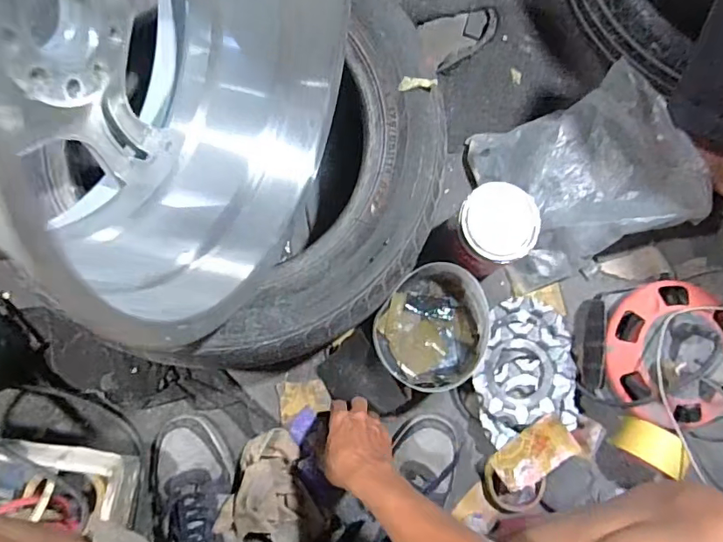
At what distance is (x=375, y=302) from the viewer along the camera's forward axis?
1.950ft

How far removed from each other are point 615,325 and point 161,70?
0.68 m

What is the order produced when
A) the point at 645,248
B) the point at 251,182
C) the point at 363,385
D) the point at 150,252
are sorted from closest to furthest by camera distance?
the point at 150,252 < the point at 251,182 < the point at 363,385 < the point at 645,248

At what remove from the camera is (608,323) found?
67.9 cm

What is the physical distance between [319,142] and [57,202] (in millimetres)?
308

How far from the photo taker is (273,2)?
57.0 cm

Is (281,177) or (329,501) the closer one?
(281,177)

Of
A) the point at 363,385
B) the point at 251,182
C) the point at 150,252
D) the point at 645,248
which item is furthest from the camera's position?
the point at 645,248

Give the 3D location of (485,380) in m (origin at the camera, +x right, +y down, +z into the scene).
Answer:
(0.174, 0.153, 0.688)

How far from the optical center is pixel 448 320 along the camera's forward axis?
2.280ft

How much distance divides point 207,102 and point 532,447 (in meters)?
0.61

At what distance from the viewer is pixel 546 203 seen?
2.327 ft

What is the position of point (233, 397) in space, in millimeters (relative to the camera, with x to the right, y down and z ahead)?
(-172, 172, 691)

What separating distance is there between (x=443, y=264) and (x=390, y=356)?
0.14 metres

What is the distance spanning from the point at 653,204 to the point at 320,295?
46.2cm

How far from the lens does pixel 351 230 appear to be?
1.945ft

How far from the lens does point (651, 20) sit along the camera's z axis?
2.237ft

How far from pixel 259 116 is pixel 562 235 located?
44.0 cm

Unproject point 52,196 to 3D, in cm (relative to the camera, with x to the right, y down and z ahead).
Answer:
(-35.2, -8.5, 59.8)

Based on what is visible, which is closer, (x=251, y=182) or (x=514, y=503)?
(x=251, y=182)

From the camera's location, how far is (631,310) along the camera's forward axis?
2.200 ft

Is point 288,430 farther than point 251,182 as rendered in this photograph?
Yes

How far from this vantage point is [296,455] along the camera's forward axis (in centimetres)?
66.7
